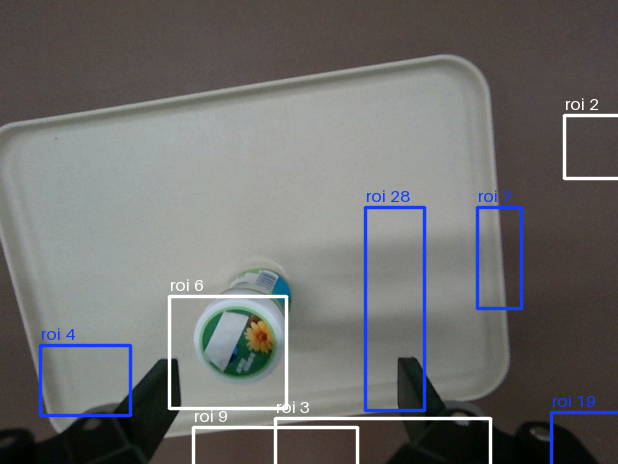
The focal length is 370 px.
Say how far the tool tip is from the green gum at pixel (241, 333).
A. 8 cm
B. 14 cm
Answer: A. 8 cm
